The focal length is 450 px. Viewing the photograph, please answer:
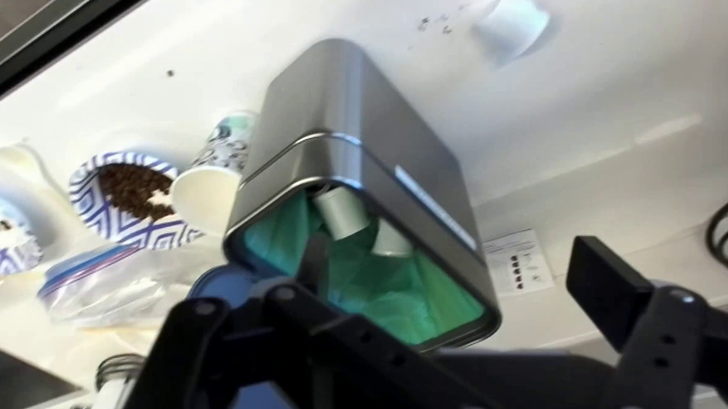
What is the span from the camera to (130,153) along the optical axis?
18.78 inches

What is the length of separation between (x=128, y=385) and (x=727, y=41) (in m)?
0.965

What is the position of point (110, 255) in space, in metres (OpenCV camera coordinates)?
(-0.334, 0.068, 0.590)

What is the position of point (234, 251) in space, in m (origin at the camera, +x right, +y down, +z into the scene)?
(-0.094, 0.034, 0.324)

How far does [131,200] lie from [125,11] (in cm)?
23.4

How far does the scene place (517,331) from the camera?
2.287 ft

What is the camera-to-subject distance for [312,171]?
282 mm

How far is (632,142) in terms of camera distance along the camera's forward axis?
528 millimetres

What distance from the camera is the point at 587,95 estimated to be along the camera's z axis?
48.5cm

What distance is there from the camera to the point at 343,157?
0.295 metres

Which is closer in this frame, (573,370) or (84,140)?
(573,370)

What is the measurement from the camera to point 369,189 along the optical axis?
291 mm

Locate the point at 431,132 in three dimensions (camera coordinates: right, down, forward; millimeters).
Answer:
(75, -80, 496)

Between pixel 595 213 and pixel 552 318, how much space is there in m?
0.181

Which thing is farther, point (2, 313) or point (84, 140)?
point (2, 313)

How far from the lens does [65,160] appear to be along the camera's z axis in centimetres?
51.9

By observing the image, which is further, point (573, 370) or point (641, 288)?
point (641, 288)

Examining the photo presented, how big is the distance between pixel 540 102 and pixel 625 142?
0.128 m

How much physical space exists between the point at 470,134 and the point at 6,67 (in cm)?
50.6

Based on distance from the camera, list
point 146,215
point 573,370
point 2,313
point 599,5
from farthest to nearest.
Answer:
point 2,313 → point 146,215 → point 599,5 → point 573,370

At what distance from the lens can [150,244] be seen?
57.1 centimetres

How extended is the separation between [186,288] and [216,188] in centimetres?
28.4

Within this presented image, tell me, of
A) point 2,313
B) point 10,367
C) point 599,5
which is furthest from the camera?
point 10,367
